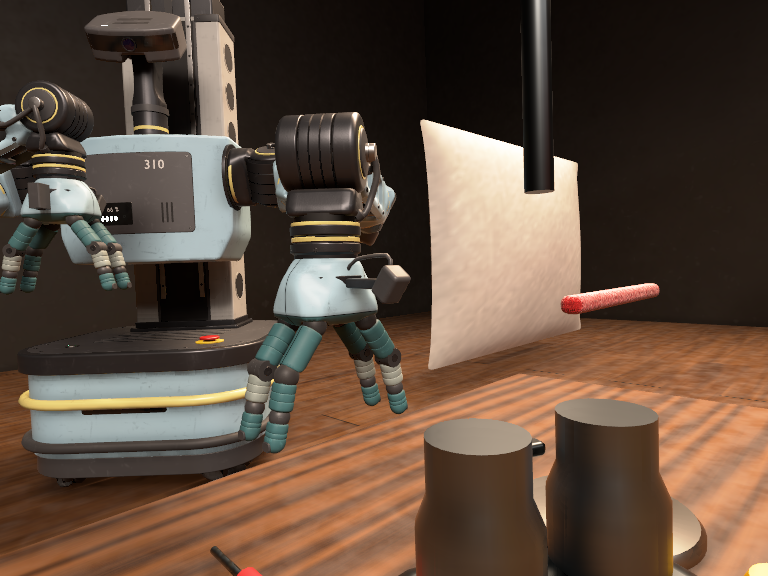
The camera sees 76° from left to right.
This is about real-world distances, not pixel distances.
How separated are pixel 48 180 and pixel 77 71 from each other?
6.393ft

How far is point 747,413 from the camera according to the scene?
0.901 meters

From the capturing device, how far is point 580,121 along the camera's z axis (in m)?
2.985

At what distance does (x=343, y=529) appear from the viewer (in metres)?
0.553

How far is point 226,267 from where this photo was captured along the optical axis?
3.482 ft

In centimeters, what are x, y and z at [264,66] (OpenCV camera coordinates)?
(-67.8, -125.6, 280.0)

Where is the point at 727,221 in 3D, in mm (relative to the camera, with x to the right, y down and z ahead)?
(1735, -336, 2493)

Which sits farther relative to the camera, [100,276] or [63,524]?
[63,524]

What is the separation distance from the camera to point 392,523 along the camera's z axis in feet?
1.845

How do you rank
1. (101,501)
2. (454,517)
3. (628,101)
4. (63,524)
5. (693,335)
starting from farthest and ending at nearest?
(628,101), (693,335), (101,501), (63,524), (454,517)

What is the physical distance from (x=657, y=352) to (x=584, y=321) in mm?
1011

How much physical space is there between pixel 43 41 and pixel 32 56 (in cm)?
8.4

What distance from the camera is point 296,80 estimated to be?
116.32 inches

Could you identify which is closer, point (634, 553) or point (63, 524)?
point (634, 553)

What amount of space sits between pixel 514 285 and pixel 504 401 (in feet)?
2.139

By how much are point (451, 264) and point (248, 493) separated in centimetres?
93.7

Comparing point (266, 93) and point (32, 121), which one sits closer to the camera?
point (32, 121)

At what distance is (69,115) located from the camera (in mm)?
623

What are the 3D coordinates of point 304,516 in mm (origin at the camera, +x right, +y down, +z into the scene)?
(-94, 271, 585)

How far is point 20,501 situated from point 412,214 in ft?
10.258

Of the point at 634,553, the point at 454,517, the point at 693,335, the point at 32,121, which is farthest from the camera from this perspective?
the point at 693,335

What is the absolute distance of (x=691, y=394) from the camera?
51.21 inches

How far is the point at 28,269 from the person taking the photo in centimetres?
66.7
